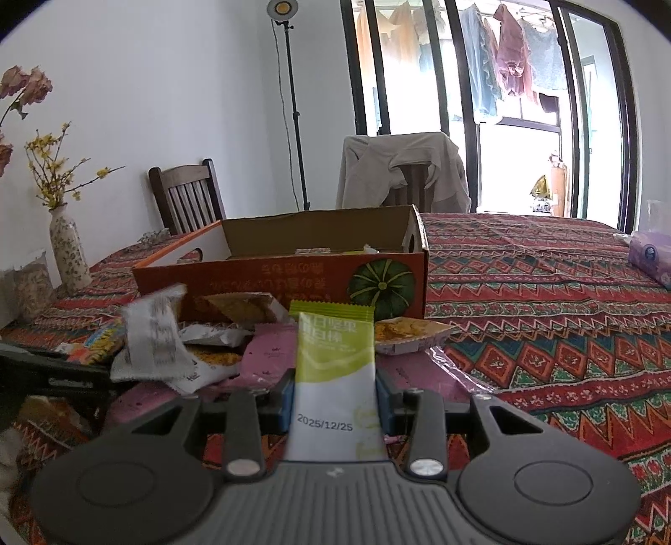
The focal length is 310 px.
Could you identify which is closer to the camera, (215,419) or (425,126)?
(215,419)

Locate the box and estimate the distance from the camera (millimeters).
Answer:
(237, 274), 283 millimeters

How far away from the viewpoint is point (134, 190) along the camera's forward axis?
79.8cm

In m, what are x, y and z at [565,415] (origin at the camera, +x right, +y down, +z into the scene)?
(0.152, 0.074, 0.156)

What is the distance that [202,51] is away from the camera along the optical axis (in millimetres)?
993

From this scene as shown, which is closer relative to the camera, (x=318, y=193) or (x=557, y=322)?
(x=557, y=322)

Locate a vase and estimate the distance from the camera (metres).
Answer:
(69, 252), 0.469 metres

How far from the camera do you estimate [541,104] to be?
2393 mm

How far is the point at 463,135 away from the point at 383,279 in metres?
2.030

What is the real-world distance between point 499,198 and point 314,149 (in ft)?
8.044

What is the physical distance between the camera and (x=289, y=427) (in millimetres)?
98

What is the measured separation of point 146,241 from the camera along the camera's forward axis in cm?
73.9

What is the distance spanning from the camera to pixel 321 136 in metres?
1.778

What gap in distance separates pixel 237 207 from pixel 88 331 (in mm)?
1301

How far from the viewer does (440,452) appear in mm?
61

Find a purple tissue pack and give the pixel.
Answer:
(650, 256)

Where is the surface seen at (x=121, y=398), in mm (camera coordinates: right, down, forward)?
(-155, 69, 180)

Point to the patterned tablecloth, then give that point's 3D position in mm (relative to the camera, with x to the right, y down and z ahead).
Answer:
(545,315), at (212, 12, 264)

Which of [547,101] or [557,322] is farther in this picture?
[547,101]

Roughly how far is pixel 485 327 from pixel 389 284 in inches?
3.89

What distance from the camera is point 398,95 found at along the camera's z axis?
5.704 ft
